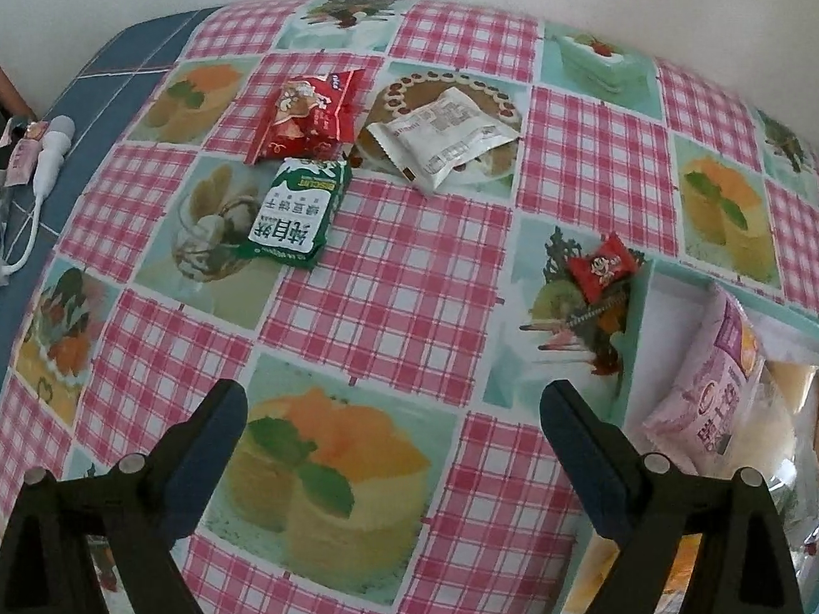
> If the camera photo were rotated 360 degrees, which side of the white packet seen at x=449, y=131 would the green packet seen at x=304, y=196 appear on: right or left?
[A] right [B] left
B
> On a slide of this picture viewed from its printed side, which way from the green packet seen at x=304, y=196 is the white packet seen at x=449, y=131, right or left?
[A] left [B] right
B
